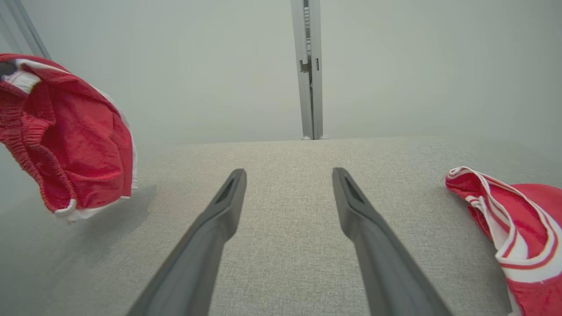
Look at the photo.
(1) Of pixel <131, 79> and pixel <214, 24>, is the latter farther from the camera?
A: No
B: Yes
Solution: A: No
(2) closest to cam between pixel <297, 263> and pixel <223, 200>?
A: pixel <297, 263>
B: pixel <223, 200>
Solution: B: pixel <223, 200>
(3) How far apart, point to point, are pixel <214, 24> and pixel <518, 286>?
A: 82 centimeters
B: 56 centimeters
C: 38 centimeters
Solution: A: 82 centimeters
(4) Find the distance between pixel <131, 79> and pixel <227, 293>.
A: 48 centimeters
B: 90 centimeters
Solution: B: 90 centimeters
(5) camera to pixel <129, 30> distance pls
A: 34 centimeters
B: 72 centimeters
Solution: B: 72 centimeters
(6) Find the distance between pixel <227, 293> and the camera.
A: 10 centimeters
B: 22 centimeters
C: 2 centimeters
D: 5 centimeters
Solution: B: 22 centimeters
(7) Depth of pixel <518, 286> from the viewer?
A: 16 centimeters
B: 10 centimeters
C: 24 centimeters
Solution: A: 16 centimeters
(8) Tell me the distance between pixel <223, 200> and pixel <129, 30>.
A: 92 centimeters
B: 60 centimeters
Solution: A: 92 centimeters
